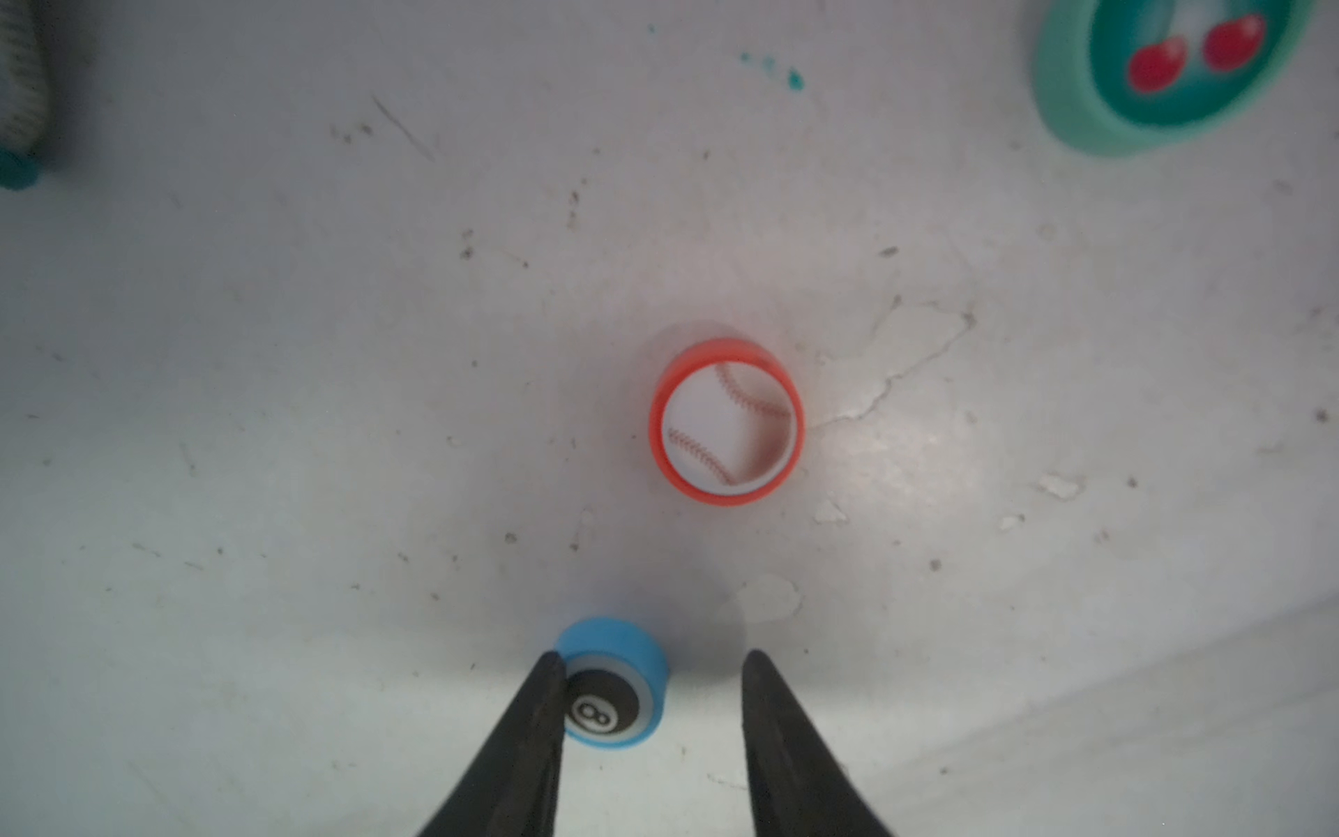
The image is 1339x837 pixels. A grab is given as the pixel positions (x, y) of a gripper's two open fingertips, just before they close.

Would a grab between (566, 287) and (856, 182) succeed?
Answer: No

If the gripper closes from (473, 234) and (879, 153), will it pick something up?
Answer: No

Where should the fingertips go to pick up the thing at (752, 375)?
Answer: [[594, 437], [864, 402]]

